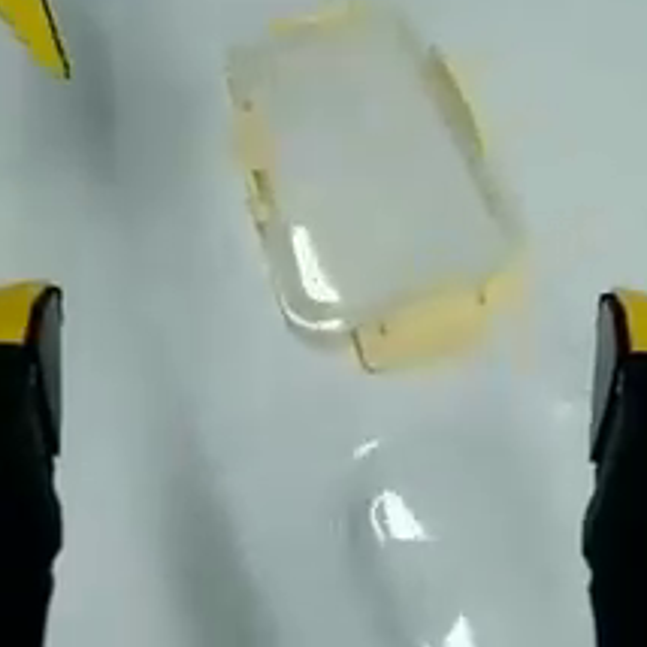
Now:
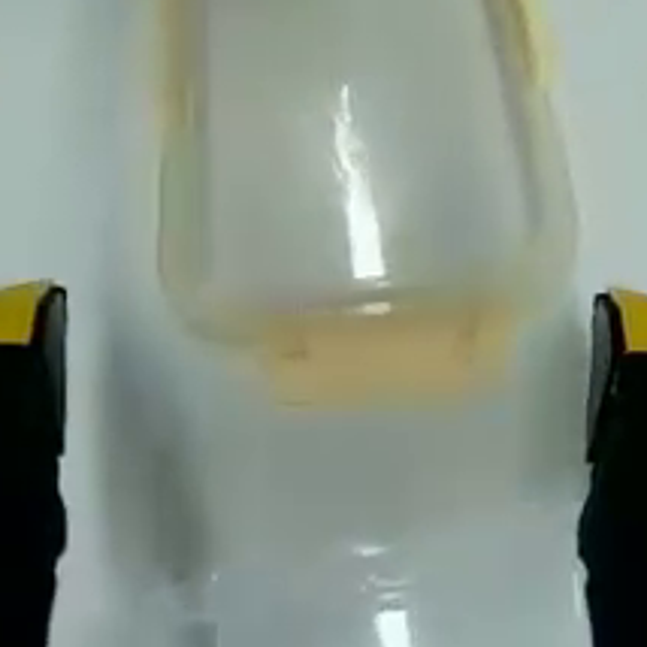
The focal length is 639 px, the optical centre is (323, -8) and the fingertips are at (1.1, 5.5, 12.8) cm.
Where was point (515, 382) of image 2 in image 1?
[507, 347]
